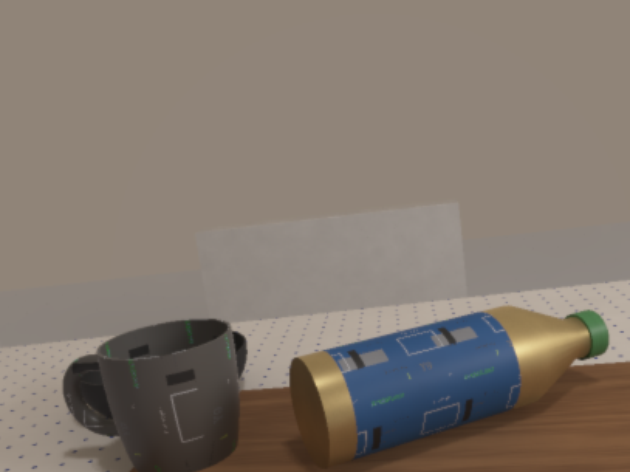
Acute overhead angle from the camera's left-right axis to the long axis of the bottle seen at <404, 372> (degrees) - 20 deg
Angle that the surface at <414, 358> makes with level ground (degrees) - 42 deg
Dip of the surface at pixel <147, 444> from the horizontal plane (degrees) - 81 deg
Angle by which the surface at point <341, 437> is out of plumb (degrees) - 10 deg
